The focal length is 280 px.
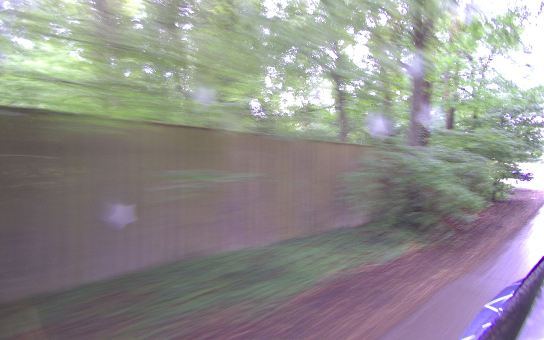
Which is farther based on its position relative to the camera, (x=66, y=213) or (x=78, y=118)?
(x=66, y=213)

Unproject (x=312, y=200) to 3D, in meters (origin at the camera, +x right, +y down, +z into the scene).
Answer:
(0.92, 0.69, 5.93)

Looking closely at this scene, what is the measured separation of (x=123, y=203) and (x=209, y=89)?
71.6 inches

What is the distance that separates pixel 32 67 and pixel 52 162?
4.95ft

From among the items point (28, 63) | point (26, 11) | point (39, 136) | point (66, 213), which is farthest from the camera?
point (66, 213)

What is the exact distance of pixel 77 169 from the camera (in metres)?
3.27

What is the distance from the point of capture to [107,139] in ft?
11.3

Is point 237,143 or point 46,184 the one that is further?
point 237,143

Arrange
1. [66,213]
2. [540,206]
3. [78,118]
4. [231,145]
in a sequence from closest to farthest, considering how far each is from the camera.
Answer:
[78,118]
[66,213]
[231,145]
[540,206]

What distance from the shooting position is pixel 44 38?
61.3 inches

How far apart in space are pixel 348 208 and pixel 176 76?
5.41 metres

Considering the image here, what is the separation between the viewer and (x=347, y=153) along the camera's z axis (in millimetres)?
6701

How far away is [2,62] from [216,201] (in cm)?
301

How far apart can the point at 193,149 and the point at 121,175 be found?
1.03m

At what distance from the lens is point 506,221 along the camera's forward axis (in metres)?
7.83

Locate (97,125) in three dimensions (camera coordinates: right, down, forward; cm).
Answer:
(-203, -47, 333)

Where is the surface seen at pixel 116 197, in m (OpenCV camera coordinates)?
(-1.92, 0.37, 3.56)

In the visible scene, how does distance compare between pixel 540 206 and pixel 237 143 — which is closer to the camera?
pixel 237 143

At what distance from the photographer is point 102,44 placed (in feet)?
5.73

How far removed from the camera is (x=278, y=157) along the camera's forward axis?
5.31 metres

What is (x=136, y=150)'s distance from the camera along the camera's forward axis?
367 centimetres

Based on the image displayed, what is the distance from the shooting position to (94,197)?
3383 mm

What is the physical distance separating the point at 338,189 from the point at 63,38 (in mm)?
5745
